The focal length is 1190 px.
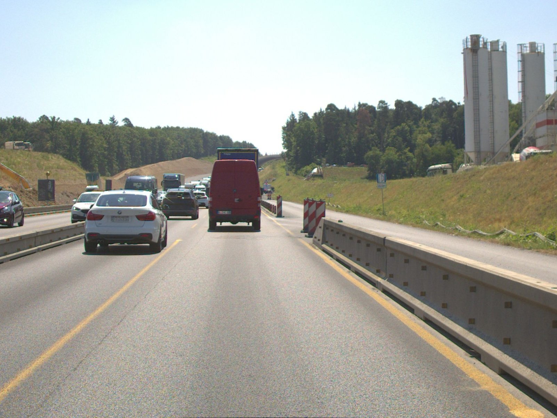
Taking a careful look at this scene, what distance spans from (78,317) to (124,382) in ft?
15.3

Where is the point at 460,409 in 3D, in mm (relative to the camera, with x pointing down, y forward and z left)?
(1388, 8353, -1266)

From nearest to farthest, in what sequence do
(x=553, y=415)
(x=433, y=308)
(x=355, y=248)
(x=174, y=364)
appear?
(x=553, y=415)
(x=174, y=364)
(x=433, y=308)
(x=355, y=248)

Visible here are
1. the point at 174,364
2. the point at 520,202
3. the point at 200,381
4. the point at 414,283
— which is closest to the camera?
the point at 200,381

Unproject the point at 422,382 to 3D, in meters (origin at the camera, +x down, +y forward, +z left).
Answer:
(1.36, 9.47, -1.14)

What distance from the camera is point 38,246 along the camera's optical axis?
27415 millimetres

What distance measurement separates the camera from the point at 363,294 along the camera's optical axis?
56.5ft

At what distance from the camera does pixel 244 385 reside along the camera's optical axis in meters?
9.34

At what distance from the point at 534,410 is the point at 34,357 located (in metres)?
4.60

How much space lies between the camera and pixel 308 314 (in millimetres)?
14591

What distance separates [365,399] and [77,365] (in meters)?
2.82

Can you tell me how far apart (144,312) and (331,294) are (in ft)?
11.4

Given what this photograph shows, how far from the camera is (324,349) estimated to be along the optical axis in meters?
11.4

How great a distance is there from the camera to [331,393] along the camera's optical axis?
9.00 metres

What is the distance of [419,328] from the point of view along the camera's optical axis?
1315 cm

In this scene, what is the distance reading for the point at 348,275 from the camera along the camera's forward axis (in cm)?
2097

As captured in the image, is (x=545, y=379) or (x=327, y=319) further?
(x=327, y=319)

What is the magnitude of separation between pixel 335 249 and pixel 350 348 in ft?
59.1

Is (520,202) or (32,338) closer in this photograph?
(32,338)

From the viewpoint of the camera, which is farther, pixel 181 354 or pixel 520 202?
pixel 520 202

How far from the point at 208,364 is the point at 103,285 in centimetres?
875

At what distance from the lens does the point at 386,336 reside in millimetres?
12424

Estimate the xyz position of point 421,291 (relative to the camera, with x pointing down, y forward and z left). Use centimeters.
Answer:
(106, 1544, -185)
